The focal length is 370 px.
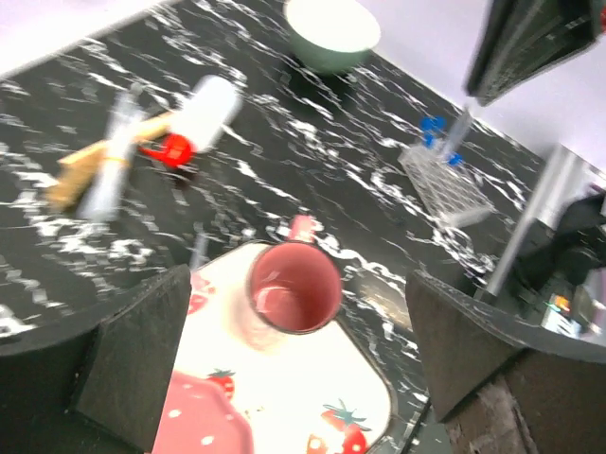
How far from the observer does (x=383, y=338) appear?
1.460 ft

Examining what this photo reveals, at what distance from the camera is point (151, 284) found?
11.8 cm

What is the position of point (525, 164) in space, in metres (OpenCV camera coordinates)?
(0.388, -0.117, 0.644)

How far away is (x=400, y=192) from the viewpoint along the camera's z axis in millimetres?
556

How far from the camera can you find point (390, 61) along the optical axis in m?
0.707

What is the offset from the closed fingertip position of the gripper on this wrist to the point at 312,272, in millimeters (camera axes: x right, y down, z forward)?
(10, 22, 214)

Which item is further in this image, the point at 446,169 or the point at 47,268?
the point at 446,169

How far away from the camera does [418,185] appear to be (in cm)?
56.6

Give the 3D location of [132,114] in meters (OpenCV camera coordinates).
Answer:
(-0.231, -0.155, 0.490)

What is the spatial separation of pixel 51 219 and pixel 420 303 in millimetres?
455

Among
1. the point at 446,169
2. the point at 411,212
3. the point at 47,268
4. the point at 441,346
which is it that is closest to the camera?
the point at 441,346

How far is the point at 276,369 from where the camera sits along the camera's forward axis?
15.76 inches

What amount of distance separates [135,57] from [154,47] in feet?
0.123

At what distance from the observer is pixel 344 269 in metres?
0.478

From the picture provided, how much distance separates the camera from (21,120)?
48.6cm

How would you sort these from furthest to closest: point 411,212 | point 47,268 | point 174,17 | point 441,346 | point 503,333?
point 174,17 > point 411,212 > point 47,268 > point 441,346 > point 503,333

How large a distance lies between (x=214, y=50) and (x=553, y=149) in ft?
2.112

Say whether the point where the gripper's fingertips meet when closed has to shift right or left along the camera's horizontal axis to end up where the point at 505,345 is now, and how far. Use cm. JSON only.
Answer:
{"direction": "right", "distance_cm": 4.5}

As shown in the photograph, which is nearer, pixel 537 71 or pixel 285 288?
pixel 537 71

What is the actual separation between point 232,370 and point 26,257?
261 mm

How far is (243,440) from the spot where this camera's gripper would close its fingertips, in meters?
0.277

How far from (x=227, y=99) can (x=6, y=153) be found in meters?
0.287

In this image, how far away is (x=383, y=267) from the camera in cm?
49.1

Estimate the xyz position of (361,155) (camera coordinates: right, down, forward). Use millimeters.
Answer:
(88, -117, 575)

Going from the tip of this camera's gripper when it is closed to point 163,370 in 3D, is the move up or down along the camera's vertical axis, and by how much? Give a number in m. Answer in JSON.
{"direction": "down", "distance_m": 0.026}

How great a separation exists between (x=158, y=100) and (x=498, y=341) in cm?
57.7
